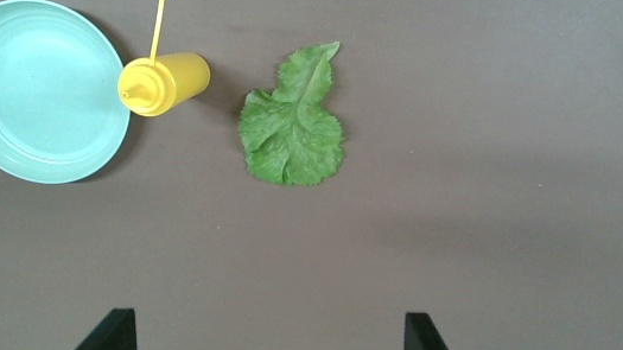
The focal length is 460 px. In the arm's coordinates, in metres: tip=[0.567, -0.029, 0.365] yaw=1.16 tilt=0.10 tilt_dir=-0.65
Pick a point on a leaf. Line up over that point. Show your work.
Leaf: at (292, 138)
Spot straight below the gripper: (298, 140)
Offset right in the picture ≈ -0.007 m
Offset up in the picture ≈ 0.002 m
Picture right, in the arm's axes = (cos(yaw), sin(yaw)) = (cos(1.16), sin(1.16)) = (0.399, 0.917)
Picture up, in the arm's axes = (-sin(yaw), cos(yaw)) = (-0.917, 0.399)
Move = offset right × picture right + offset up × picture up = -0.007 × (0.399, 0.917) + 0.002 × (-0.917, 0.399) = (-0.005, -0.006) m
Goal = tip + move = (0.567, -0.029) + (-0.005, -0.006) = (0.562, -0.035) m
Distance to move = √((-0.005)² + (-0.006)²) = 0.008 m
Lined up before moving (within 0.02 m)? 0.008 < 0.02, so yes
